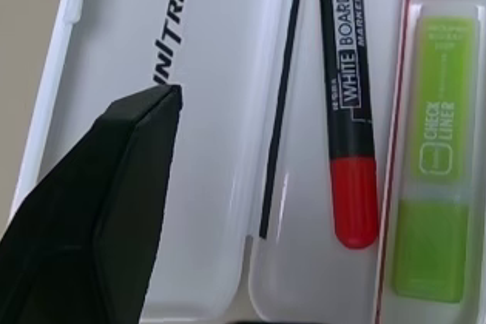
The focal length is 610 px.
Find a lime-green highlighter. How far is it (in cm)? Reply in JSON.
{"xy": [438, 158], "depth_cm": 22.3}
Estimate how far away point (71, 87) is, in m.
0.19
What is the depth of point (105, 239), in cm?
8.1
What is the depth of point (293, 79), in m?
0.25
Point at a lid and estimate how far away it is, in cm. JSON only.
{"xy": [165, 27], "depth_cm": 22.0}
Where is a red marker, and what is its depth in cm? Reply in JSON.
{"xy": [344, 114], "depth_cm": 23.4}
